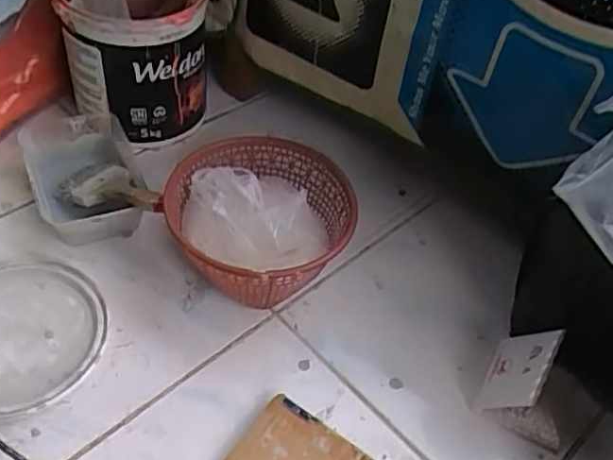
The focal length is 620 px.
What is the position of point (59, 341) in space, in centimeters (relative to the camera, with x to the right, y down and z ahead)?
(-24.6, 11.1, 61.7)

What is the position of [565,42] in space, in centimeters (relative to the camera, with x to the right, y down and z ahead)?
(25.9, -18.7, 62.0)

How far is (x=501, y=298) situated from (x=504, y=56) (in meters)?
0.267

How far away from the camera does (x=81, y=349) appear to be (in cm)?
61.4

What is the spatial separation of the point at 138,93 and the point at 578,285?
22.35 inches

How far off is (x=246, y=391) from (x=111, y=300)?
174 millimetres

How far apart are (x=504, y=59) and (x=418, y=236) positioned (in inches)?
9.73

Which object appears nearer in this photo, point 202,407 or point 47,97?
point 202,407

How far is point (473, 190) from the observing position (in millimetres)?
789

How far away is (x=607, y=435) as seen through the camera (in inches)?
24.63

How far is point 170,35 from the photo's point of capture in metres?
0.775

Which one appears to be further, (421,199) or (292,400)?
(421,199)

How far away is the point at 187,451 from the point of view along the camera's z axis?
1.837ft

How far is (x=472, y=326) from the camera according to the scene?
696mm

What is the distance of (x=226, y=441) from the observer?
1.866 ft

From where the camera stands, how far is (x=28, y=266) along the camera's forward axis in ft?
2.214

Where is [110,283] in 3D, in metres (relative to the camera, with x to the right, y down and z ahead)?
(-0.210, 0.058, 0.663)

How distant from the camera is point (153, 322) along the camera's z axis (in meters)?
0.634

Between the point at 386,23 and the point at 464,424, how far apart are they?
0.463 meters

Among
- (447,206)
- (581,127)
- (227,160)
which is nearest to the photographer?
(581,127)

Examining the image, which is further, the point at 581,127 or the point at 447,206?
the point at 447,206

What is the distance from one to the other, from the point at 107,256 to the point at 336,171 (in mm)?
275

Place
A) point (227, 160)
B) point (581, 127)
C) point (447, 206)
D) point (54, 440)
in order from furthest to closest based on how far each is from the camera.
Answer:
point (447, 206) → point (227, 160) → point (581, 127) → point (54, 440)
